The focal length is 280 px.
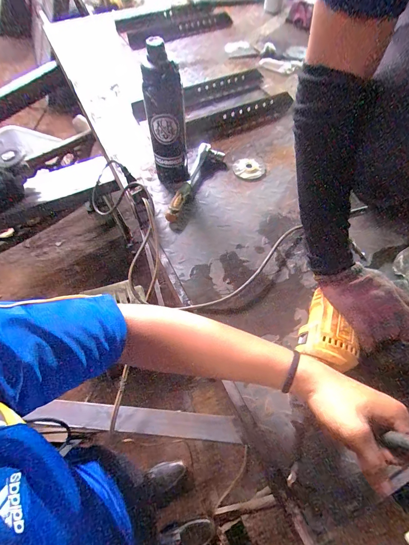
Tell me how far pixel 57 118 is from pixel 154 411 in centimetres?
224.5

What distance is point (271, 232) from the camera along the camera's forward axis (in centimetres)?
59.6

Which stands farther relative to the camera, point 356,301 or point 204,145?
point 204,145

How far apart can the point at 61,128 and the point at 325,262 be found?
225.5cm

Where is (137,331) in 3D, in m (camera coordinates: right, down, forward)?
(-0.083, 0.074, 0.353)

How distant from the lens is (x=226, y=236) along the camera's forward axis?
23.36 inches

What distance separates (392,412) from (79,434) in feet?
1.52

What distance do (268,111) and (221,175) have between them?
31.5cm

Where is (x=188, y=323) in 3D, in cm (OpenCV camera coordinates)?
(-2.0, 6.6, 36.2)

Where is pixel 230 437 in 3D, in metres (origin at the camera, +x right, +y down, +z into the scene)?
(0.044, 0.276, 0.473)

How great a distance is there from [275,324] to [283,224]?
0.23m

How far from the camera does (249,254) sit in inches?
22.46

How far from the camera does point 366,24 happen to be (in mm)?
291

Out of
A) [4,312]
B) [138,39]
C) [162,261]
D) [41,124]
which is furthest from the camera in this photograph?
[41,124]

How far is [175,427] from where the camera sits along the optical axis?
482 millimetres

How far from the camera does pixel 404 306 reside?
0.40 metres

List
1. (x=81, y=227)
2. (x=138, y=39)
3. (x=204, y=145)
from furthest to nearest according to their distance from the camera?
(x=81, y=227), (x=138, y=39), (x=204, y=145)

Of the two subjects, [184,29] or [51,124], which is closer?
[184,29]

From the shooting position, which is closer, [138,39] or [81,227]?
[138,39]

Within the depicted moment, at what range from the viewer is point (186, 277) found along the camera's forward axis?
54.1 centimetres

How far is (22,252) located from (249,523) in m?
1.90

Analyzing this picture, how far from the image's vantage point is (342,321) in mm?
429

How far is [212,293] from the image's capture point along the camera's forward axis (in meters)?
0.52
